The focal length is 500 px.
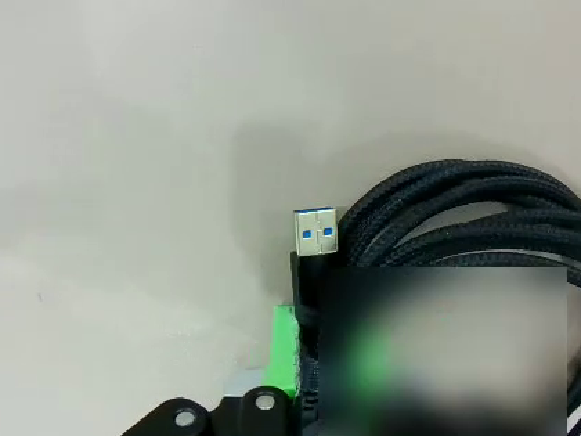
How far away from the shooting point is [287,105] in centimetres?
14.3

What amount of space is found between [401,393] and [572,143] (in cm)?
10.1

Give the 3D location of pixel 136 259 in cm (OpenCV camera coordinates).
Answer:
(-5.1, 1.4, 16.0)

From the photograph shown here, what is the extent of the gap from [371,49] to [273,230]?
6.1cm

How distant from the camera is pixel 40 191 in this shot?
15.6cm

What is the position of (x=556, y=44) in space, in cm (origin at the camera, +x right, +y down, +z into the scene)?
(8.0, -5.3, 13.1)

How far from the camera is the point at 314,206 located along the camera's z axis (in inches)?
5.91

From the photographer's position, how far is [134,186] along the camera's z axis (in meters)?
0.153

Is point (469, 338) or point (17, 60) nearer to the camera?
point (469, 338)

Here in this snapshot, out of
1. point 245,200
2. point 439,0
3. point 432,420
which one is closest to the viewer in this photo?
point 432,420

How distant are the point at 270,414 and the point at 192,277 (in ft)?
0.228

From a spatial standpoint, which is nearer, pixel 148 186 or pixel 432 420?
pixel 432 420

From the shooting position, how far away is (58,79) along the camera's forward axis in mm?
145

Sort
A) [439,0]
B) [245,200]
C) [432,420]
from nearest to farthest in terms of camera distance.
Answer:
[432,420], [439,0], [245,200]

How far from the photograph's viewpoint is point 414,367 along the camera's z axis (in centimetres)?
8.8

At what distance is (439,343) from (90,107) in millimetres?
122

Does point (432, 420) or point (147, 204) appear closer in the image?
point (432, 420)

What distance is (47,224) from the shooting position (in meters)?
0.159

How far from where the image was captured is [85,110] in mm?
147

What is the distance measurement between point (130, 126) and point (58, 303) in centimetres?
7.1

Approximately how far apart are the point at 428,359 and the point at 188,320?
0.097 meters

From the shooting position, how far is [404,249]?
0.455 ft

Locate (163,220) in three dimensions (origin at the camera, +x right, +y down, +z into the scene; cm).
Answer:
(-4.0, 0.1, 15.5)
